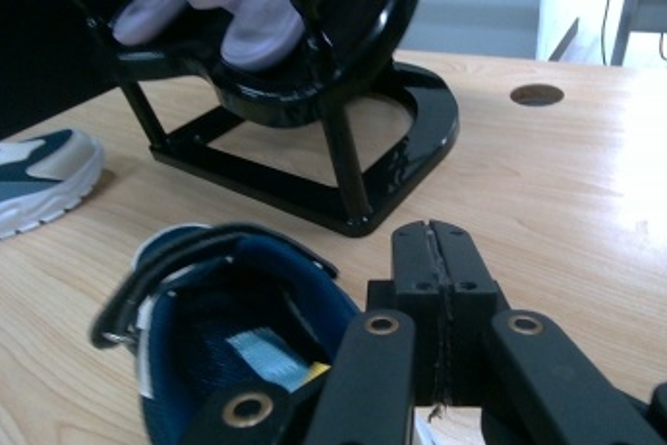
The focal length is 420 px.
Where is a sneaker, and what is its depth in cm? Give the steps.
Location: (41, 171)
Opposite edges: (33, 139), (47, 221)
Size in pixels = sqrt((47 - 33)**2 + (221 - 139)**2) = 83 px
Physical size ~ 7.2 cm
Depth = focal length * physical size / size in pixels = 420 * 7.2 / 83 = 36.4 cm
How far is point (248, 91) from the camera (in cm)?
23.4
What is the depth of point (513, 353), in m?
0.064
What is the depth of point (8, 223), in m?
0.336
